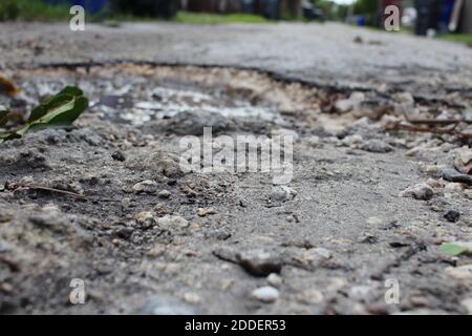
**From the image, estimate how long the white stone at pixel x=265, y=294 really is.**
about 1.7 centimetres

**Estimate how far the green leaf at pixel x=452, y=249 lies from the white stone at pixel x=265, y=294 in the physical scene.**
about 14.0 centimetres

